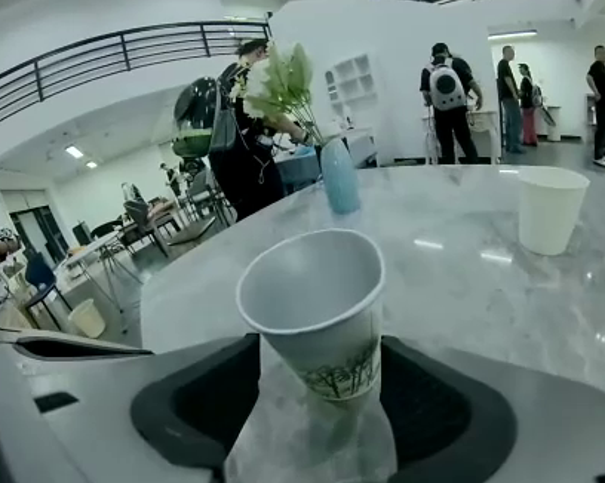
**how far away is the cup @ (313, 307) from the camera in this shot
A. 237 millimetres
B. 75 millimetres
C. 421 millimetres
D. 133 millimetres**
D

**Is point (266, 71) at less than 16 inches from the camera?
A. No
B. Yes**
B

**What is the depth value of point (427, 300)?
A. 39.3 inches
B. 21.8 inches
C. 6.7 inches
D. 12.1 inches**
C

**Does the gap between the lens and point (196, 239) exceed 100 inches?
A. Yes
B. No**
B

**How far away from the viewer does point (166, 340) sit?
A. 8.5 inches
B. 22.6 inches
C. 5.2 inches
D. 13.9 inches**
A

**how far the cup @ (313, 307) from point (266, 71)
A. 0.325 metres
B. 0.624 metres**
A

